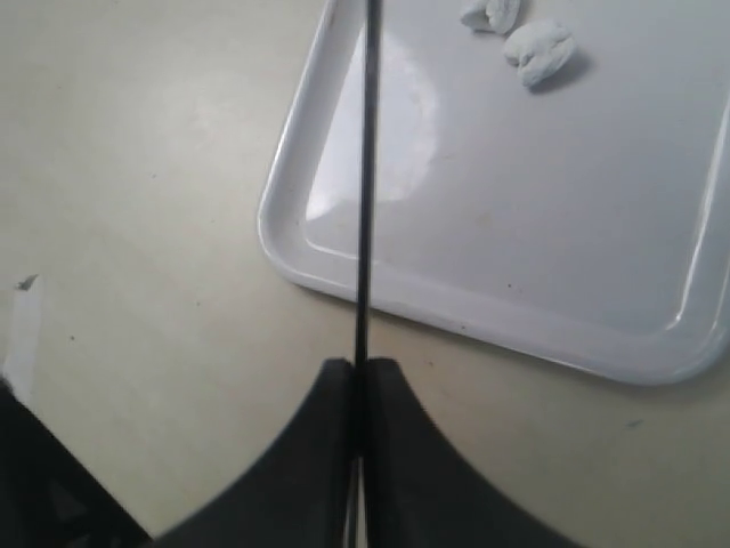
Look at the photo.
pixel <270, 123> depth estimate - 27 cm
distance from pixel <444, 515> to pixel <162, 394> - 22 cm
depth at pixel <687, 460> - 20 cm
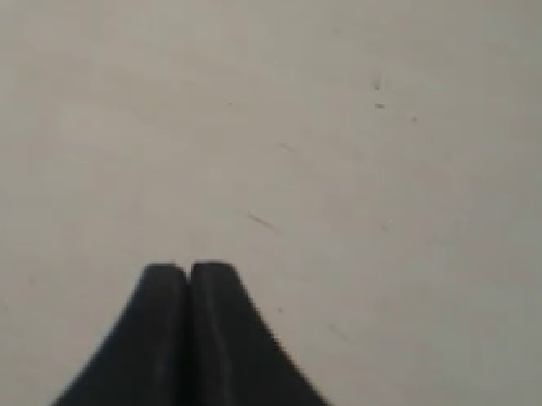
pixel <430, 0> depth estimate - 45 cm
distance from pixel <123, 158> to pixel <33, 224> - 5 cm
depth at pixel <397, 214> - 38 cm
